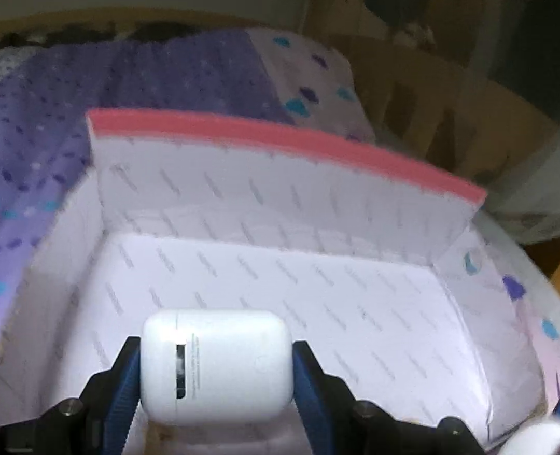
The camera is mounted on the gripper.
Depth reading at the white earbud case? (Use "n/a" if it's out of view.)
9.2 cm.
